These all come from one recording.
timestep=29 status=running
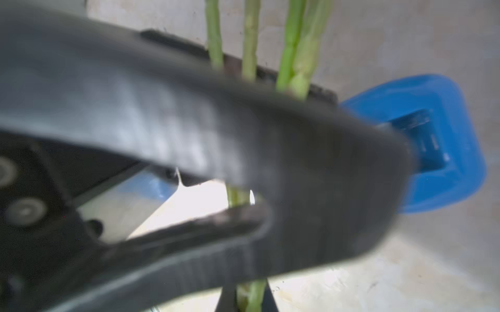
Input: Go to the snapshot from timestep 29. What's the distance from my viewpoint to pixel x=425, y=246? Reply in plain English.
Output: The distance between the lens and pixel x=425, y=246 is 10.4cm.
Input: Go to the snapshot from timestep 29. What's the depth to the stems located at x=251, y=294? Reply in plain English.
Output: The z-distance from the camera to the stems located at x=251, y=294 is 6.7cm.
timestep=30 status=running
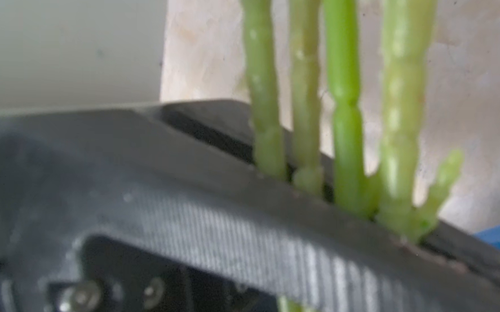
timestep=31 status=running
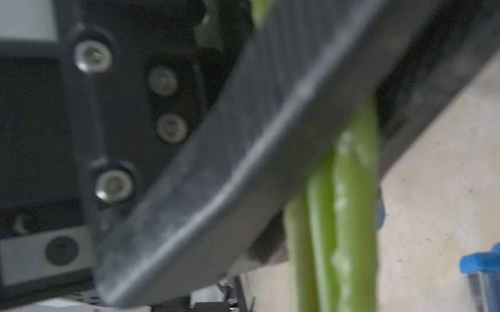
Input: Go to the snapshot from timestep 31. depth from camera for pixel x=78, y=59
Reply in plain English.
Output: Relative to the camera, pixel x=78, y=59 sits at a depth of 7.4cm.
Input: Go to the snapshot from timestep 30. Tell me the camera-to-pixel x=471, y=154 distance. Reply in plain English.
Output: Pixel x=471, y=154 is at a depth of 14.1cm.
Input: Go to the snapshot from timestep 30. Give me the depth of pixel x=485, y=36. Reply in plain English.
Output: The range from the camera to pixel x=485, y=36 is 14.0cm.
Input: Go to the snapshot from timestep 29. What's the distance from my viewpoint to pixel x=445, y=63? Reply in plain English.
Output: From where the picture was taken, pixel x=445, y=63 is about 9.4cm away.
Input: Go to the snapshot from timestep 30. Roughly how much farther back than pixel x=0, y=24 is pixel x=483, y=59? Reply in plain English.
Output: Relative to the camera, pixel x=483, y=59 is deeper than pixel x=0, y=24 by 6.6cm.
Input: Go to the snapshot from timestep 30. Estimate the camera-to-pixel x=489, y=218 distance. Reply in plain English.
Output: Pixel x=489, y=218 sits 13.3cm from the camera.
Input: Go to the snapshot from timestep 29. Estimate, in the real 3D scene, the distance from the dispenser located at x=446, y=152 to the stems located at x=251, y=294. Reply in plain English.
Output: Taking depth into account, the dispenser located at x=446, y=152 and the stems located at x=251, y=294 are 9.0cm apart.
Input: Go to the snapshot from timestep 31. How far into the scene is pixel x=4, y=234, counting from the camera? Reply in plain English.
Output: In camera coordinates, pixel x=4, y=234 has a depth of 9.0cm.
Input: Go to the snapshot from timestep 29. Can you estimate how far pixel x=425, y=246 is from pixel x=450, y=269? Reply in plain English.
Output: The direct distance between pixel x=450, y=269 and pixel x=425, y=246 works out to 1.4cm.
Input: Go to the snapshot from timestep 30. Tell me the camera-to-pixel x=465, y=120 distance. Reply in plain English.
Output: The camera sees pixel x=465, y=120 at a depth of 14.5cm.
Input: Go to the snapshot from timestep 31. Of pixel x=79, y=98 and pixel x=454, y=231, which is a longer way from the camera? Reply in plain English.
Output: Given pixel x=79, y=98 and pixel x=454, y=231, the farther one from the lens is pixel x=454, y=231.
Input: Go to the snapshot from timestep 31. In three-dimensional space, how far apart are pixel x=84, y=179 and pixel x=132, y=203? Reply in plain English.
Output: The 3D distance between pixel x=84, y=179 and pixel x=132, y=203 comes to 0.9cm.
